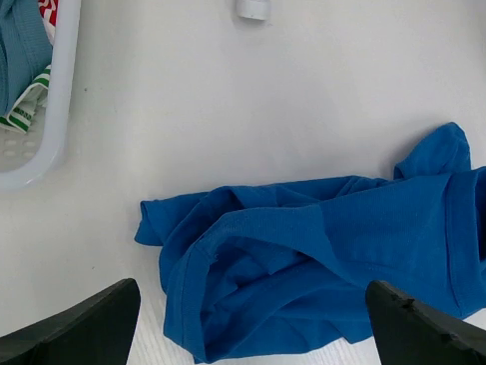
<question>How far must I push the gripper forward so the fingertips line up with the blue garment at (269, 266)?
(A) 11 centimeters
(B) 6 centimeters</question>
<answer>A</answer>
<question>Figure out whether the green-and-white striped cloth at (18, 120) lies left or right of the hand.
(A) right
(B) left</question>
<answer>B</answer>
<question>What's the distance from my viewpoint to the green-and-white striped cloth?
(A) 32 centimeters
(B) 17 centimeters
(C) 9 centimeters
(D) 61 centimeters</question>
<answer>A</answer>
